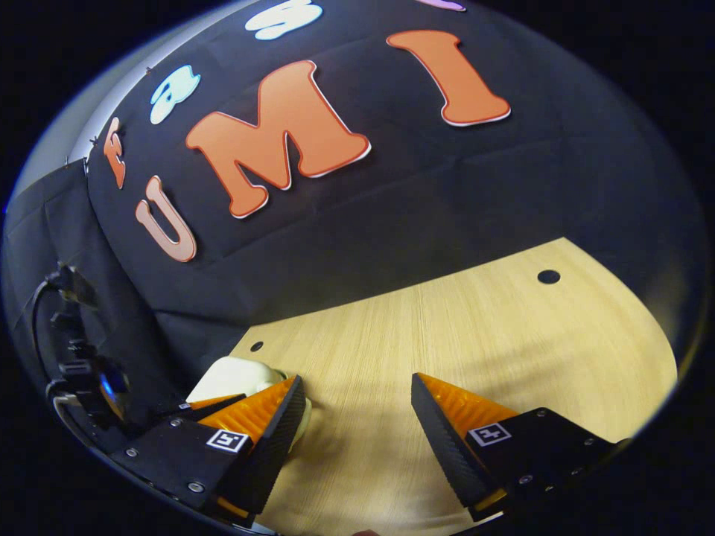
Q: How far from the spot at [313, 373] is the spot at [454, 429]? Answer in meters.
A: From the spot at [454, 429] to the spot at [313, 373] it is 0.461 m.
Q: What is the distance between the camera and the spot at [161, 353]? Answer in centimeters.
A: The depth of the spot at [161, 353] is 66.7 cm.
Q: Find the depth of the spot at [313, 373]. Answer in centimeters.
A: The spot at [313, 373] appears at a camera distance of 47.6 cm.
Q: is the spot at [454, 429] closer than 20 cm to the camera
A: Yes.
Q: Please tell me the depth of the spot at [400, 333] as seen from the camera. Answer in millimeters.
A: The distance between the lens and the spot at [400, 333] is 483 mm.
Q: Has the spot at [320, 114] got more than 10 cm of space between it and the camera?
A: Yes.
